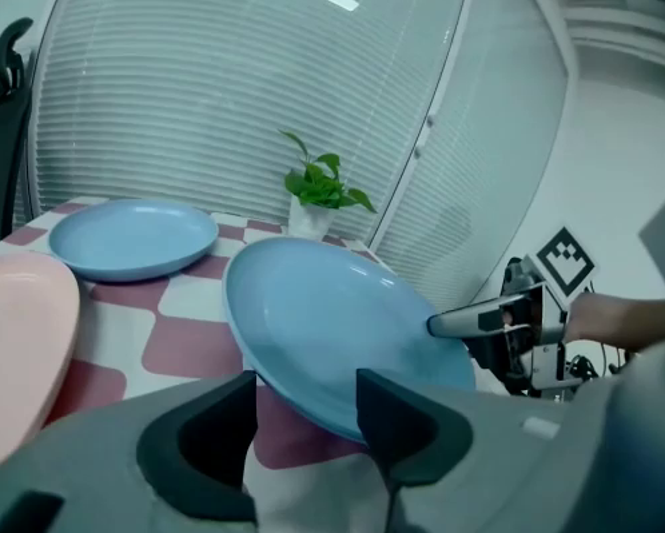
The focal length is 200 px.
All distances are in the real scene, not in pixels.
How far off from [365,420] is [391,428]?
0.021 metres

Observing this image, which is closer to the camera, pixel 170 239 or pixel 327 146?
pixel 170 239

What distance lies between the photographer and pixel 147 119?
0.285 metres

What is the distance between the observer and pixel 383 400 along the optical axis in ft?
0.234

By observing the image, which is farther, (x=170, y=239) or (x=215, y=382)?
(x=170, y=239)

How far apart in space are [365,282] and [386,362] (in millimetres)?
96

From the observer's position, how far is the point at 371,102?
1.513ft

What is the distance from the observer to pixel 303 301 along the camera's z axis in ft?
0.563

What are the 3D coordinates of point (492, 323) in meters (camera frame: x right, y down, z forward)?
(0.157, 0.054, 0.170)

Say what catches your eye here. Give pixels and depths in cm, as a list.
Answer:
- blue plate (334,325): 17.1 cm

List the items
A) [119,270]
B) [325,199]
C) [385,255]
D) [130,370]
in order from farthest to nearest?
[385,255], [325,199], [119,270], [130,370]

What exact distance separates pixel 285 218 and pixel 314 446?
1.719ft

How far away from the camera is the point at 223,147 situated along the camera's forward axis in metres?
0.397

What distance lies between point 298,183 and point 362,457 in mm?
438

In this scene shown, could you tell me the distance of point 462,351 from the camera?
6.81 inches

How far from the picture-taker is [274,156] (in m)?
0.455

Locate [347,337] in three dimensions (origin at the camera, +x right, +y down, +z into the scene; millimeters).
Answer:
(14, 60, 167)

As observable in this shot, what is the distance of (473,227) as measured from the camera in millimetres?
874
